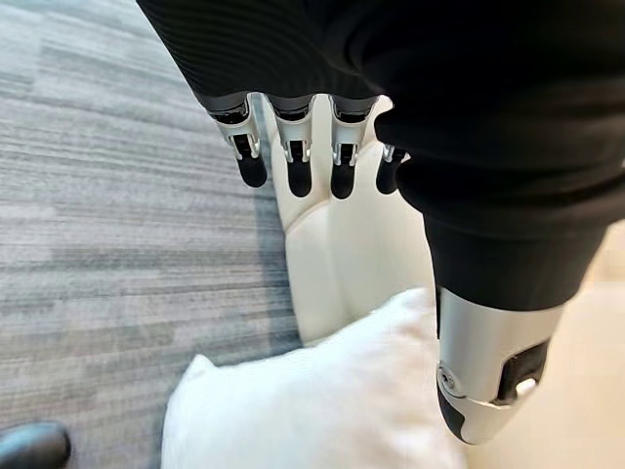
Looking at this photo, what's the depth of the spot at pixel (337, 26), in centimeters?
5.4
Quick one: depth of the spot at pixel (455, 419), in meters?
0.077
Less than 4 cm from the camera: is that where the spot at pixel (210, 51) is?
no
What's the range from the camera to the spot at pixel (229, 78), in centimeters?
8.5
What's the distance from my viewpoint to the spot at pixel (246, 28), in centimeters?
6.5
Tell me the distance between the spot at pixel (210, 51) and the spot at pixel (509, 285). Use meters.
0.084
